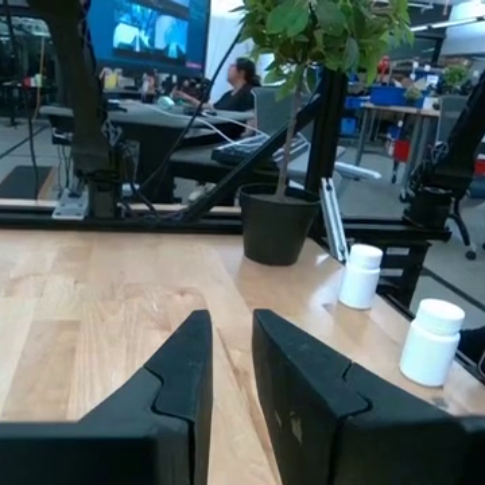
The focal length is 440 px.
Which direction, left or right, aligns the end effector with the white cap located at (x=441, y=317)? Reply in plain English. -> To line up with the white cap located at (x=441, y=317), the gripper must shift right.
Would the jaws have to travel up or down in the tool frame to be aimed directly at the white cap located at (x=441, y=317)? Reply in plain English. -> In the gripper's frame, pointing straight at the white cap located at (x=441, y=317) requires the gripper to move down.
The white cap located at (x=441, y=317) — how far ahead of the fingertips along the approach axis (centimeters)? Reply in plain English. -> The fingertips would draw even with the white cap located at (x=441, y=317) after a forward move of 23.7 cm.
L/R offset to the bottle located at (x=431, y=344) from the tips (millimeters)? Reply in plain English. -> I need to move sideways to line up with the bottle located at (x=431, y=344), and the move is 204 mm right.
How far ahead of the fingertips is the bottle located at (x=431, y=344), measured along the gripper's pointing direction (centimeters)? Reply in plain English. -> The along-axis distance from the fingertips to the bottle located at (x=431, y=344) works out to 23.5 cm.
